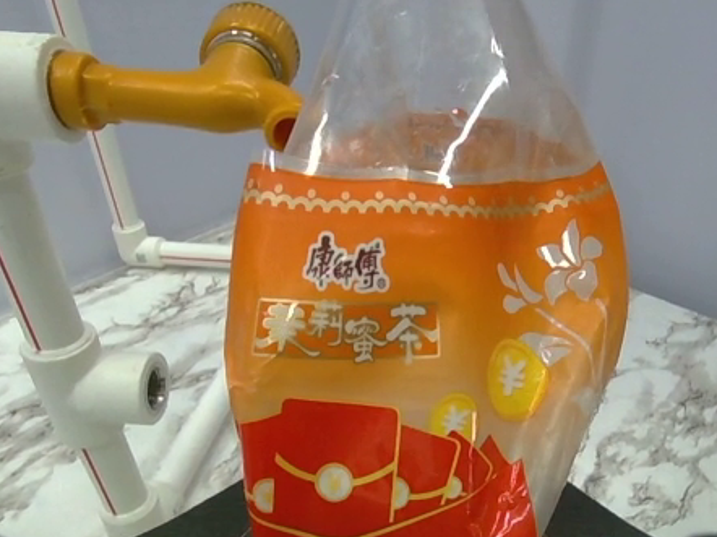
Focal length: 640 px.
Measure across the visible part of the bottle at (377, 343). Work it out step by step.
Physical size ≈ 5.0 cm
Edges: (226, 343), (620, 343)
Size in pixels = 620 - 226 = 394 px
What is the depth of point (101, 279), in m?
0.685
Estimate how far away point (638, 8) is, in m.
0.619
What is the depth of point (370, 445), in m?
0.072
